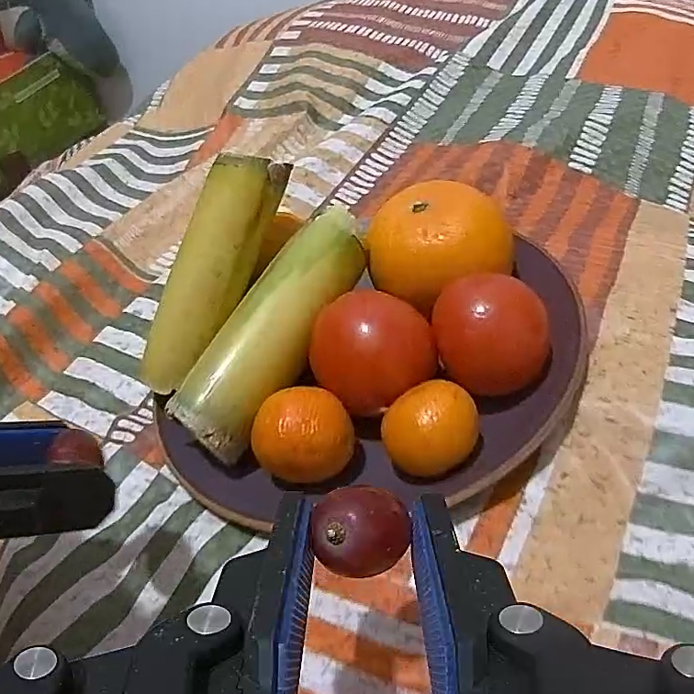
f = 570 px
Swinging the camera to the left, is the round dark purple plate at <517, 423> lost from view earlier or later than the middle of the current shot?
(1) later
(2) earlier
2
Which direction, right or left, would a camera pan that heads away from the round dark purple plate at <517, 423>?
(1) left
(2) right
1
